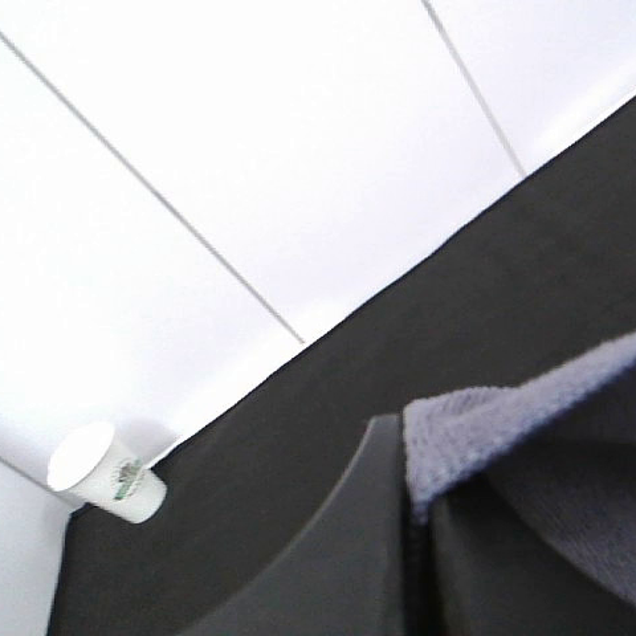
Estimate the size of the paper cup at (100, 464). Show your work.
Real span ≈ 12.4 cm
Edges: (57, 447), (164, 491)
Apparent span = sqrt((164 - 57)^2 + (491 - 447)^2) = 116 px
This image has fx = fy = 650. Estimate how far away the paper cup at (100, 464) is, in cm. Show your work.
Depth = focal length * real span / apparent span = 650 * 12.4 / 116 = 69.5 cm
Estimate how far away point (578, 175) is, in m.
0.76
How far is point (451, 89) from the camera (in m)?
0.75
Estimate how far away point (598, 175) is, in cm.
74.2
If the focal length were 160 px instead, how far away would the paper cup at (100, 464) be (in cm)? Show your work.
Depth = focal length * real span / apparent span = 160 * 12.4 / 116 = 17.1 cm
